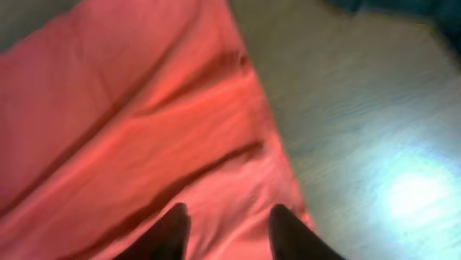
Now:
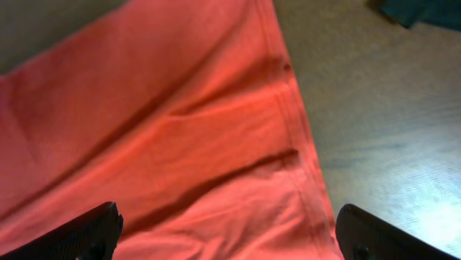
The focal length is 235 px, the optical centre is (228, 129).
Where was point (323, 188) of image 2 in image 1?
[291, 175]
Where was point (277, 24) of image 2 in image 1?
[232, 19]
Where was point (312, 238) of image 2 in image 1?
hidden
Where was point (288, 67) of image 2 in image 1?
[246, 59]
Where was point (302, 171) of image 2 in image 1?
[269, 161]
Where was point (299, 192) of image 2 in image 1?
[269, 181]
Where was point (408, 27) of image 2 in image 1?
[352, 16]
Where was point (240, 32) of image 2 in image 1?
[196, 29]
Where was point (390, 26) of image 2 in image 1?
[338, 14]
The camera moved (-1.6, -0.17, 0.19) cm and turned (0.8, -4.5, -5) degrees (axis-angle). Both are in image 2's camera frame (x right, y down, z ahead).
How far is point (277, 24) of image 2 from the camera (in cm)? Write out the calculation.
Match in image 1: (232, 19)
Lens distortion: small
Corrected for the turn = (232, 19) rotated by (-0.8, 4.5, 5) degrees = (260, 24)
Disparity in x = 260 − 277 = -17 px
Pixels from centre = 260 − 228 = 32 px
Depth = (focal length × move right − pixels from centre × move ahead) / disparity = (235 × (-1.6) − 32 × 0.19) / (-17) = (-376 − 6.08) / (-17) = -382.08 / (-17) = 22.5 cm
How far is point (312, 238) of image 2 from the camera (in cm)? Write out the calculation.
Match in image 1: hidden, so can't triangulate
Estimated depth ≈ 22.8 cm
